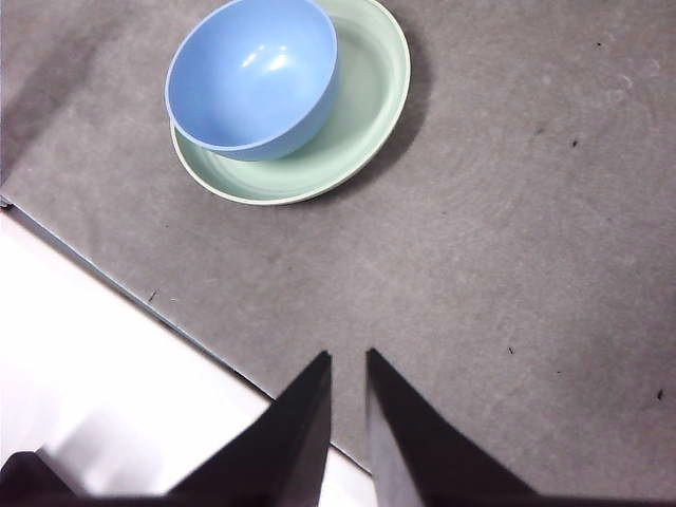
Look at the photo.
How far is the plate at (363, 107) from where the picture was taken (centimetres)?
37.1
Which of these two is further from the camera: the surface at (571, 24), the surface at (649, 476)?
surface at (571, 24)
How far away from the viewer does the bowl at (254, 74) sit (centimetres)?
39.3
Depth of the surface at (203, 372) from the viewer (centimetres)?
34.1
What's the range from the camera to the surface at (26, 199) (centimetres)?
44.0
